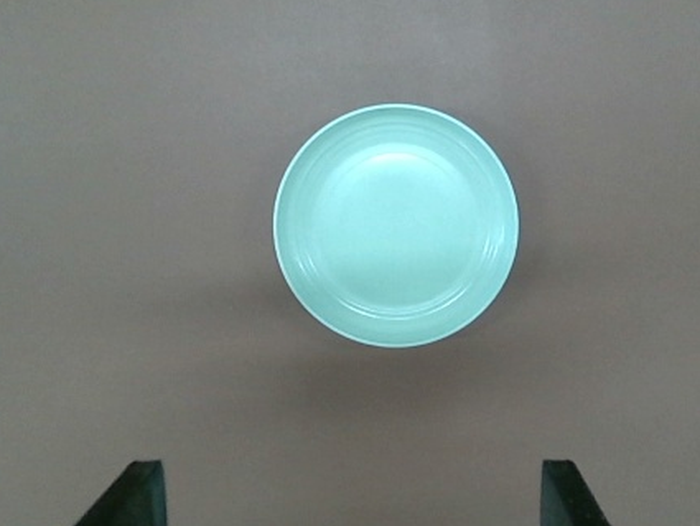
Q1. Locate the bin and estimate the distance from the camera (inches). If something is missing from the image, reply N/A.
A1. N/A

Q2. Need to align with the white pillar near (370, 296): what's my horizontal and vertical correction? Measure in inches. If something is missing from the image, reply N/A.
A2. N/A

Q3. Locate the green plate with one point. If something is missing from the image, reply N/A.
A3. (394, 228)

